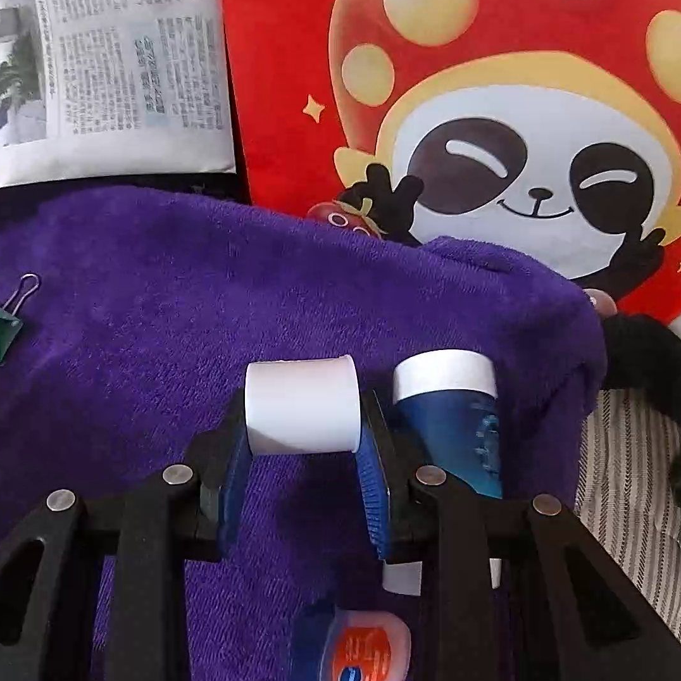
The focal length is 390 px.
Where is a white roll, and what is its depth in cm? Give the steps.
Pixel: (301, 407)
Edge pixels: (245, 410), (359, 403)
Apparent span = √((359 − 245)² + (410 − 403)²) = 114 px
Real span ≈ 3.0 cm
Distance = focal length × real span ÷ apparent span = 390 × 3.0 ÷ 114 = 10.3 cm
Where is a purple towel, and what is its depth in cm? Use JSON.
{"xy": [164, 292], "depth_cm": 16.7}
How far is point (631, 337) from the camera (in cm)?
12.9
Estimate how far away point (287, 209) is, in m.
0.16
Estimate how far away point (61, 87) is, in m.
0.13
